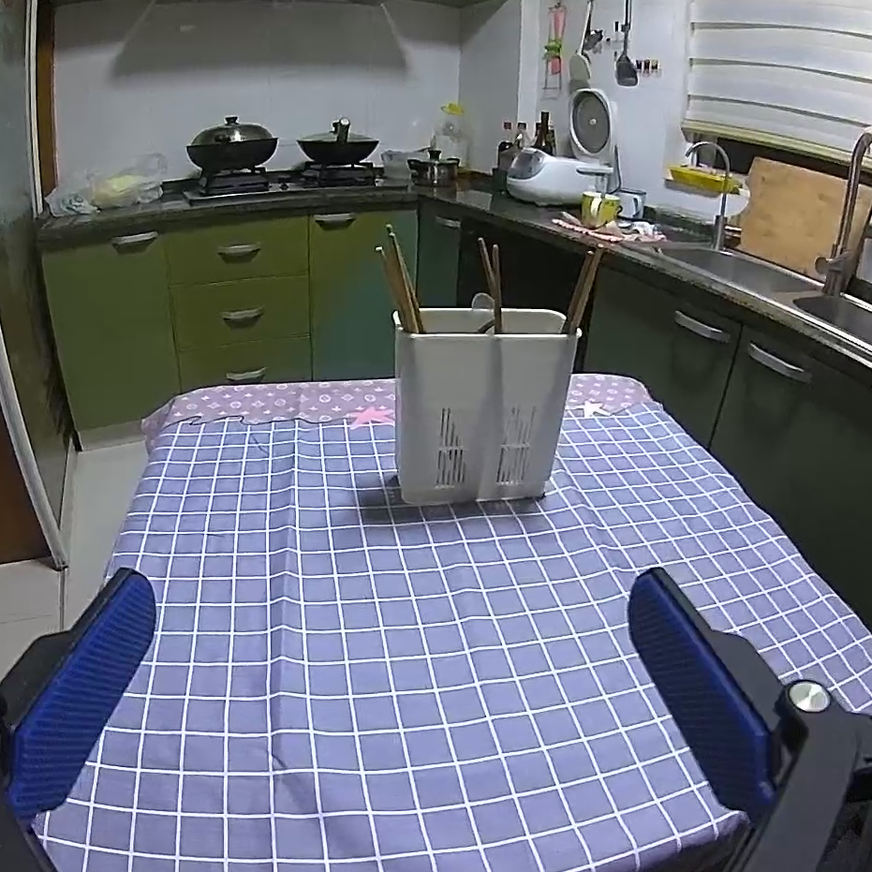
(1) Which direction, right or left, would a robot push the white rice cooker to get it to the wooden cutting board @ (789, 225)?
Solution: Right
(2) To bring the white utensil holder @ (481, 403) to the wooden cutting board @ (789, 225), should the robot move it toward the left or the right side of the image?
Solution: Right
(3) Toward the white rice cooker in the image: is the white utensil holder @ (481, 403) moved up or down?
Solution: Up
